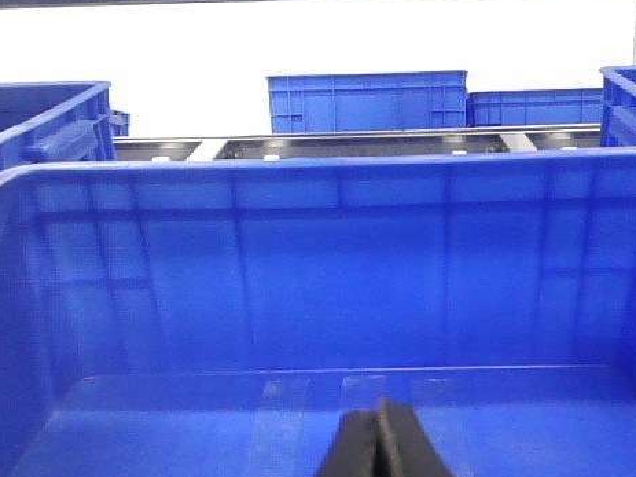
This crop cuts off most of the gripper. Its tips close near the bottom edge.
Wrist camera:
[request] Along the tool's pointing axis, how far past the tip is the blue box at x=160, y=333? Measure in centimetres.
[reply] 32.8cm
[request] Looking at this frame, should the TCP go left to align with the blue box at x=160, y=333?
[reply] Yes
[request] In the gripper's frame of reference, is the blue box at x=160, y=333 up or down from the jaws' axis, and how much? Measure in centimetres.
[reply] Down 13.2cm
